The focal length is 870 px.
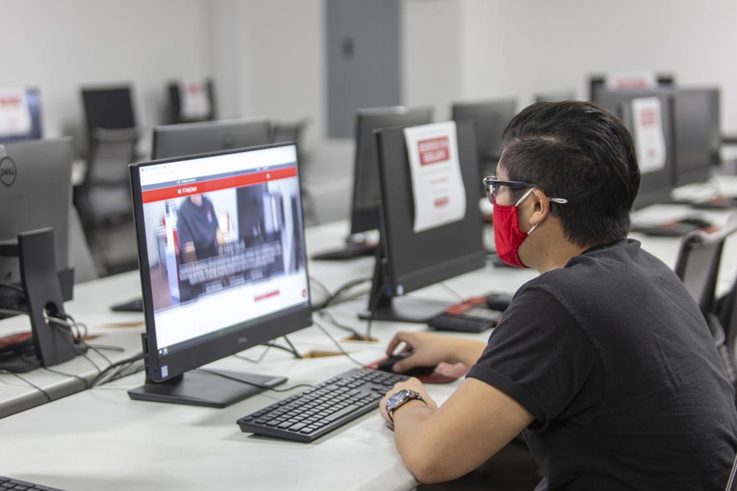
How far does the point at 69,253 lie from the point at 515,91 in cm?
622

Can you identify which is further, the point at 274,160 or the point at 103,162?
the point at 103,162

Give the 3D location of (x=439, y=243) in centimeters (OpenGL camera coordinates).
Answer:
(19, 0, -233)

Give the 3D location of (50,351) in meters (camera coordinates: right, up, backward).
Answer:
(-0.72, -0.24, -1.98)

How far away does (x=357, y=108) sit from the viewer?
814 centimetres

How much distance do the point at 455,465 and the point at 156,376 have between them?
0.59 metres

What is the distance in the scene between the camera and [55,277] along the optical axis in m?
2.04

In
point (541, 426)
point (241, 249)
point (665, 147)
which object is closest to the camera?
point (541, 426)

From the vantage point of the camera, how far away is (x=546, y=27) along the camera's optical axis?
25.7 ft

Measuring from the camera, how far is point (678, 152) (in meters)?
3.86

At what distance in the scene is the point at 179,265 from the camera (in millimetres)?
1638

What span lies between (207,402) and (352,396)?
0.93ft

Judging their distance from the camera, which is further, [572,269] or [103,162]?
[103,162]

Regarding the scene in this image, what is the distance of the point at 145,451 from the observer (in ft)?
4.90

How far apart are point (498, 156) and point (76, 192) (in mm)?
4604

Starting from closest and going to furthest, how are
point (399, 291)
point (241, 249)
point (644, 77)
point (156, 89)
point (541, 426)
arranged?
point (541, 426) → point (241, 249) → point (399, 291) → point (644, 77) → point (156, 89)

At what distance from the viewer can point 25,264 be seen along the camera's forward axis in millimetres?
1959

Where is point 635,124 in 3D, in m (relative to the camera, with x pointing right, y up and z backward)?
(1.06, 0.48, -3.46)

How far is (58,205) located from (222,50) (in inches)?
258

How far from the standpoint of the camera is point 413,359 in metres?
1.86

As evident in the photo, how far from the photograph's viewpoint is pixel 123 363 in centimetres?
194

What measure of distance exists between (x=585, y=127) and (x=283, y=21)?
7.23 metres

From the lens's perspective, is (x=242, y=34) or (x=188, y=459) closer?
(x=188, y=459)
